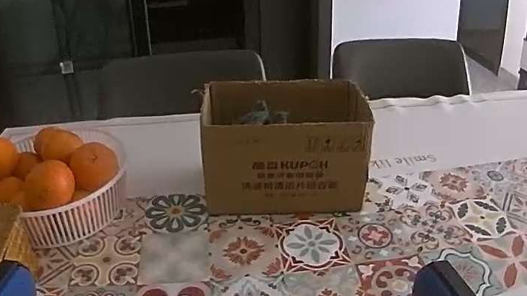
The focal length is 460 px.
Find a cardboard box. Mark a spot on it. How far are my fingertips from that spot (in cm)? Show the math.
Where the fingertips would meet: at (222, 253), depth ≈ 13.1 cm
Cardboard box: at (287, 161), depth ≈ 61.6 cm
Ahead = object depth - fingertip depth = 61.6 - 13.1 = 48.5 cm
Right of the fingertips ≈ 8.7 cm
Down from the fingertips ≈ 0.2 cm
Distance = √(ahead² + right² + down²) = √(48.5² + 8.7² + 0.2²) = 49.3 cm
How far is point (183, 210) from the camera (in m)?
0.687
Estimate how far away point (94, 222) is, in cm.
63.2
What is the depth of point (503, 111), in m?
0.923
